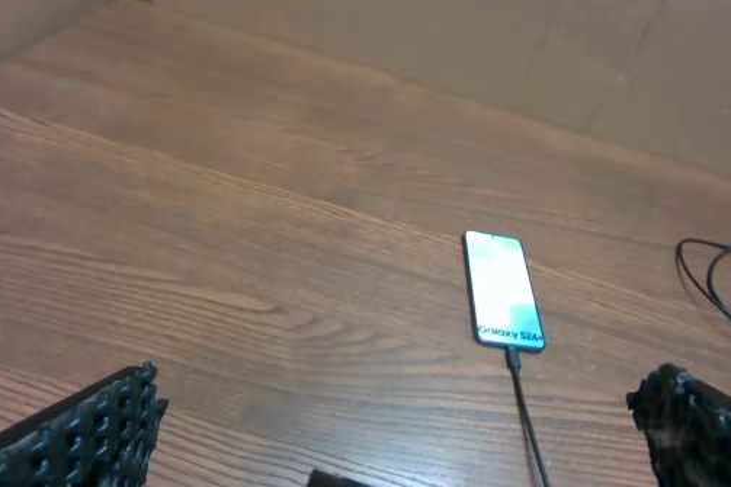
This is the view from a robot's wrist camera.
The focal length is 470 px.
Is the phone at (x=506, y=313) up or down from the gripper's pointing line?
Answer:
down
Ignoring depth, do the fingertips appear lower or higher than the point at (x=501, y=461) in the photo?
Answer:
higher
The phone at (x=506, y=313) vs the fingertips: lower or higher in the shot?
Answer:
higher
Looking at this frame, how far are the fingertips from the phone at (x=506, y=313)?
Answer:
17.2 in
